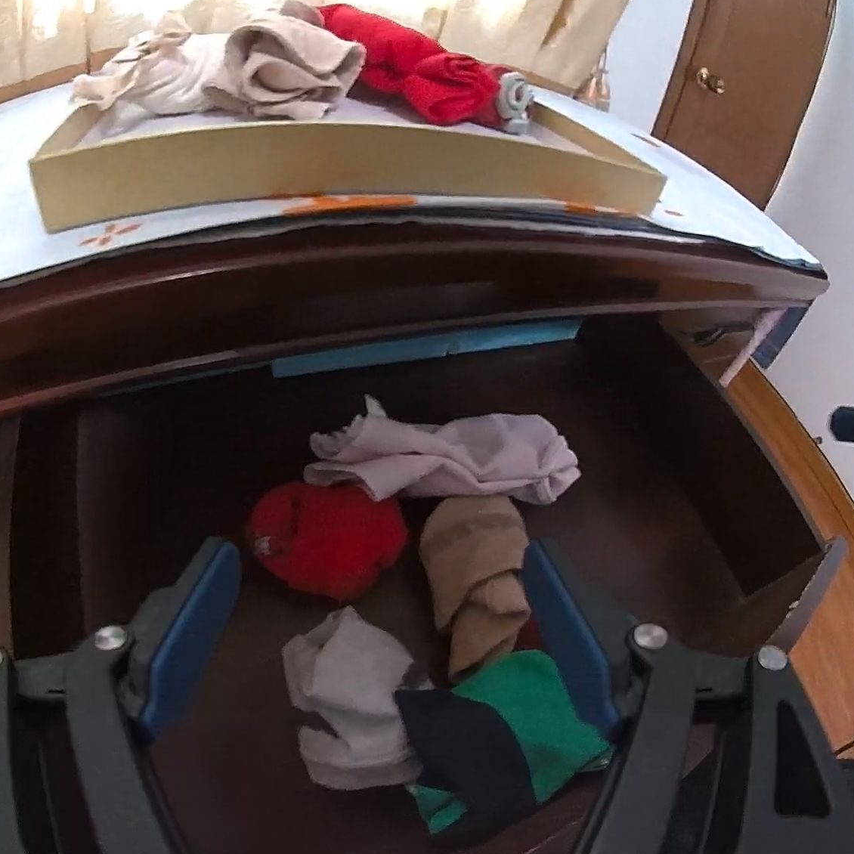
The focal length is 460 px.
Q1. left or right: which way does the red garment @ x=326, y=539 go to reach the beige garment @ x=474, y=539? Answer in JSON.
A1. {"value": "right"}

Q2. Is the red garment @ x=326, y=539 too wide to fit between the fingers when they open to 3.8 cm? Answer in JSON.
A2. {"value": true}

